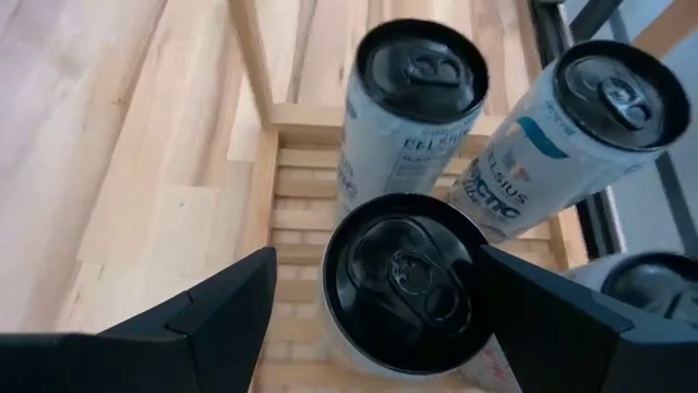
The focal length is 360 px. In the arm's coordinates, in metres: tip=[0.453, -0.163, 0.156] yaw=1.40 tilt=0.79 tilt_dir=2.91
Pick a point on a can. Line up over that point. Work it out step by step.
Can: at (404, 318)
Going straight down, the gripper lands at: (379, 261)
Error right in the picture ~ 0.007 m
Error up in the picture ~ -0.017 m
Picture right, in the arm's axes = (cos(yaw), sin(yaw)) = (cos(1.40), sin(1.40)) = (0.170, 0.985)
Picture up, in the arm's axes = (-sin(yaw), cos(yaw)) = (-0.985, 0.170)
Move = error right * picture right + error up * picture up = 0.007 * (0.170, 0.985) + (-0.017) * (-0.985, 0.170) = (0.018, 0.004) m
Target = tip + move = (0.453, -0.163) + (0.018, 0.004) = (0.471, -0.159) m
Length of the move = sqrt(0.018**2 + 0.004**2) = 0.018 m
Lined up before the move (within 0.02 m)? 0.018 < 0.02, so yes
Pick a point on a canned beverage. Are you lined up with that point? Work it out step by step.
Canned beverage: at (600, 116)
Going straight down, the gripper lands at: (379, 261)
Error right in the picture ~ 0.090 m
Error up in the picture ~ 0.060 m
Picture right, in the arm's axes = (cos(yaw), sin(yaw)) = (cos(1.40), sin(1.40)) = (0.170, 0.985)
Picture up, in the arm's axes = (-sin(yaw), cos(yaw)) = (-0.985, 0.170)
Move = error right * picture right + error up * picture up = 0.090 * (0.170, 0.985) + 0.060 * (-0.985, 0.170) = (-0.044, 0.099) m
Target = tip + move = (0.453, -0.163) + (-0.044, 0.099) = (0.409, -0.064) m
Length of the move = sqrt((-0.044)**2 + 0.099**2) = 0.108 m
Lined up (within 0.02 m)? 0.108 >= 0.02, so no
